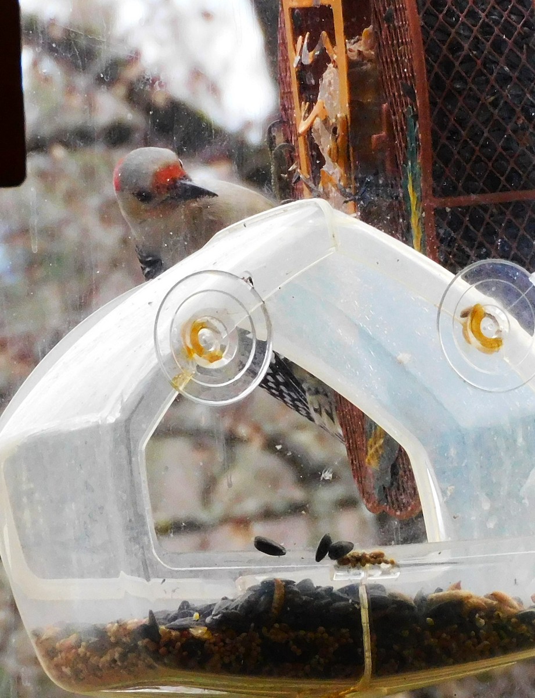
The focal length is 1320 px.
How far is the red-bellied woodpecker at (186, 230) from me, looking through this camera?
1: 0.31 m 2: 1.27 m 3: 0.63 m
-> 3
How far is the point at (265, 408) from me, looking through this camera?
1: 0.35 m 2: 0.20 m 3: 0.60 m
-> 3
How far is the suction cup at (212, 338) from me, looking through this camera?
1: 0.06 m 2: 0.12 m 3: 0.25 m 4: 0.53 m
-> 4
How far is the point at (257, 106) from me, looking through this camera?
1: 0.33 m 2: 0.63 m 3: 1.21 m
-> 2
